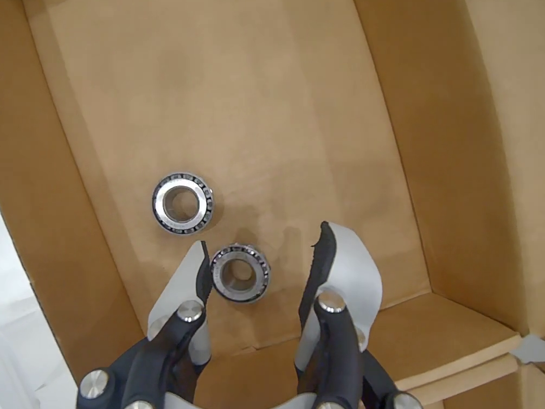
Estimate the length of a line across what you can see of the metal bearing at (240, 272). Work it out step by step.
Real size ≈ 3.6 cm
Edges: (240, 244), (240, 302)
Size in the image = 302 - 244 = 58 px
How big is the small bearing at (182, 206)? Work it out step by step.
Real size ≈ 3.6 cm
Edges: (182, 172), (182, 234)
Size in the image = 234 - 172 = 62 px
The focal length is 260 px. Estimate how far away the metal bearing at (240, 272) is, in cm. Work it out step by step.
Distance = focal length × real size / size in the image = 260 × 3.6 / 58 = 16.1 cm
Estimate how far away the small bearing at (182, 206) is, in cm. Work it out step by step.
Distance = focal length × real size / size in the image = 260 × 3.6 / 62 = 15.1 cm
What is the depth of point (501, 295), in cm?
11.5
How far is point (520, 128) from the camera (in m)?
0.09
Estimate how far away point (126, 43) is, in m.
0.15
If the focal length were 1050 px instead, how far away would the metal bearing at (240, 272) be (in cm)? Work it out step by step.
Distance = focal length × real size / size in the image = 1050 × 3.6 / 58 = 65.2 cm
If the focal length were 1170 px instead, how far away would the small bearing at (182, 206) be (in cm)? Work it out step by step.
Distance = focal length × real size / size in the image = 1170 × 3.6 / 62 = 67.9 cm
